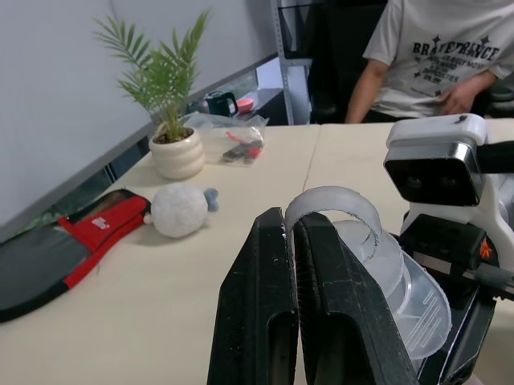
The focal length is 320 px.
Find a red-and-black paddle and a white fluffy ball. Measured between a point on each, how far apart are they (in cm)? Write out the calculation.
Red-and-black paddle: at (64, 257), depth ≈ 42.3 cm
White fluffy ball: at (178, 211), depth ≈ 42.2 cm
Difference across the image ≈ 16.7 cm
Depth difference = 42.3 − 42.2 = 0.1 cm
Total distance = √(difference across the image² + depth difference²) = √(16.7² + 0.1²) = 16.7 cm
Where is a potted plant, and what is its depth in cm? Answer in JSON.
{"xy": [172, 127], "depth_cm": 57.3}
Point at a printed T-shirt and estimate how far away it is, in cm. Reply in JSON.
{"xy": [434, 57], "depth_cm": 99.1}
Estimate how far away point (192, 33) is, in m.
0.509
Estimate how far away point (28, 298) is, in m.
0.368
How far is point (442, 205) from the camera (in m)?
0.171
